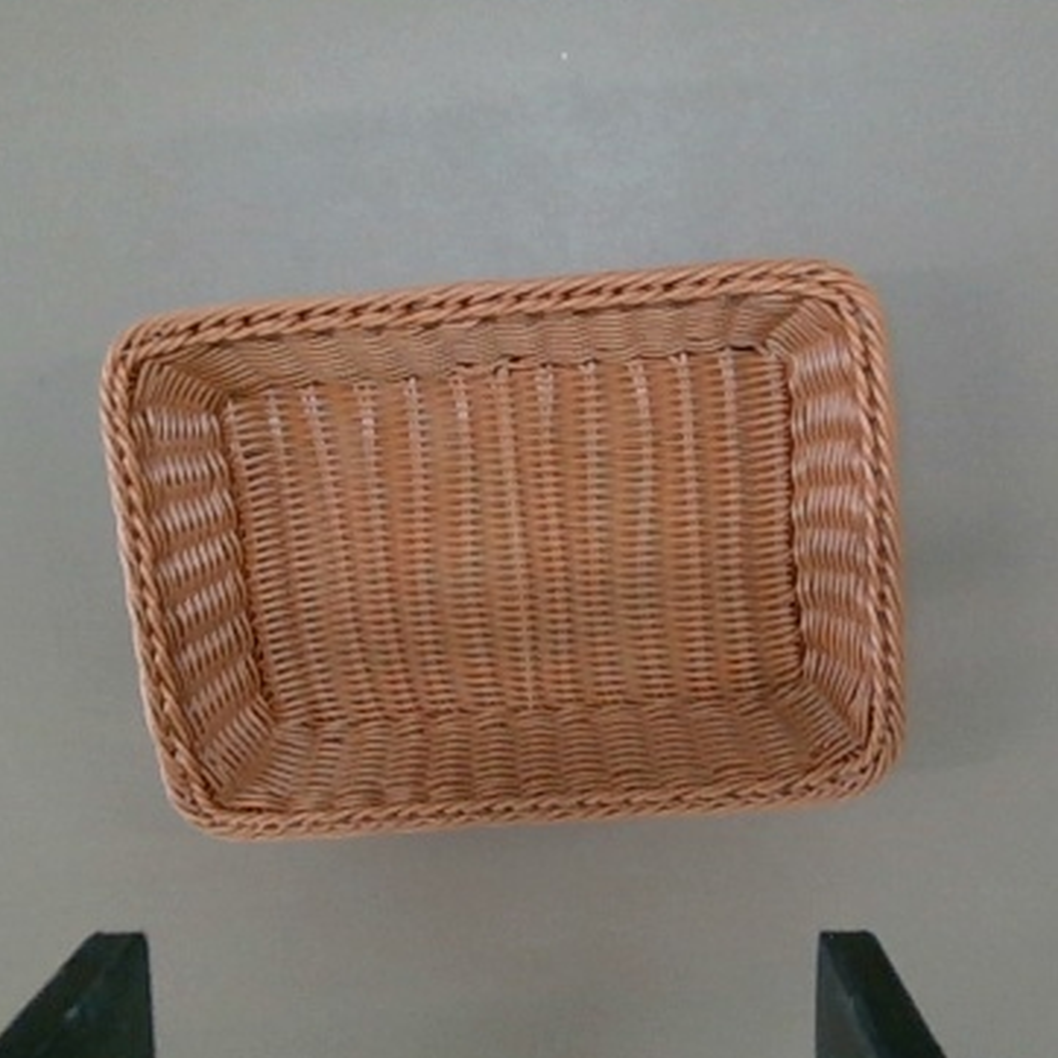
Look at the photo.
The brown basket measures 242 millimetres across.
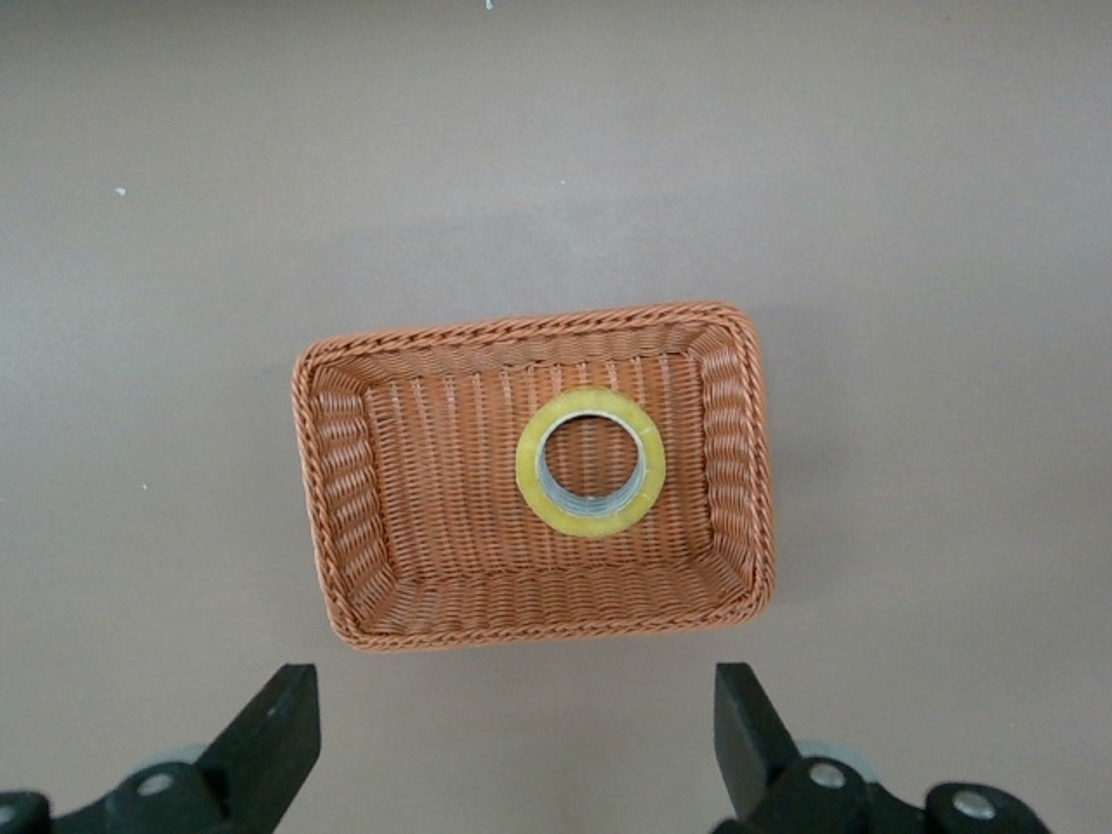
The tape measures 111 millimetres across.
